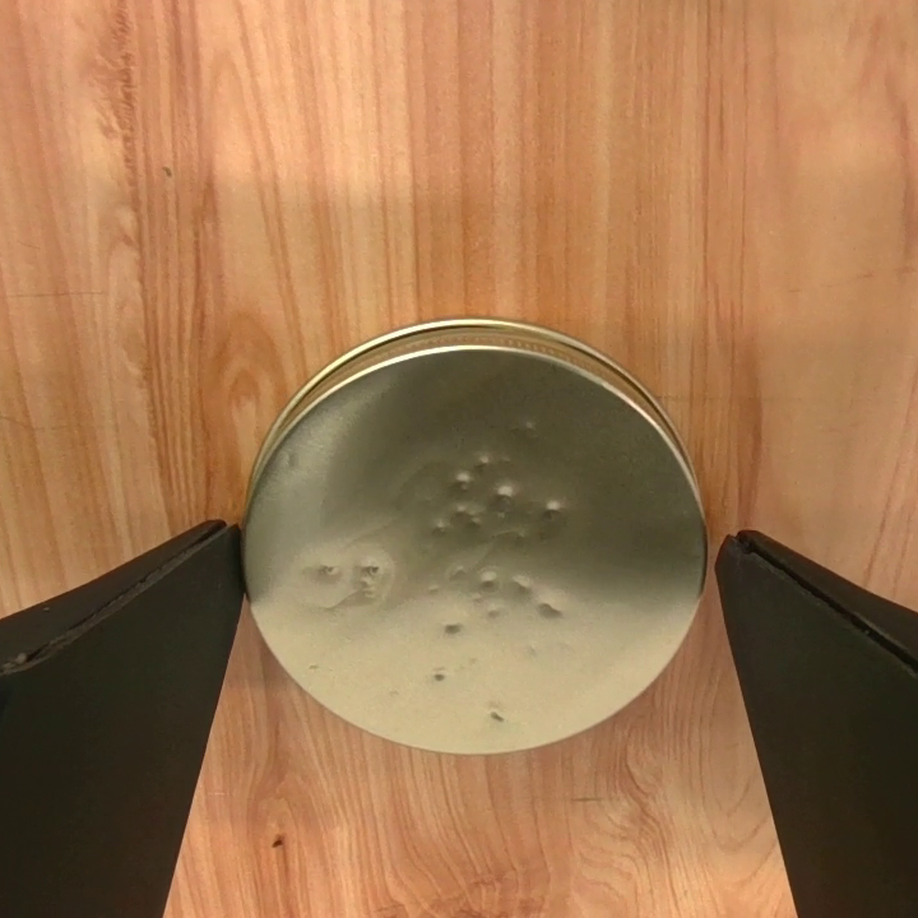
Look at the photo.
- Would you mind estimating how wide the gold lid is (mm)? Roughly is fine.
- ~80mm
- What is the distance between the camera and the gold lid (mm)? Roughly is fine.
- ~140mm
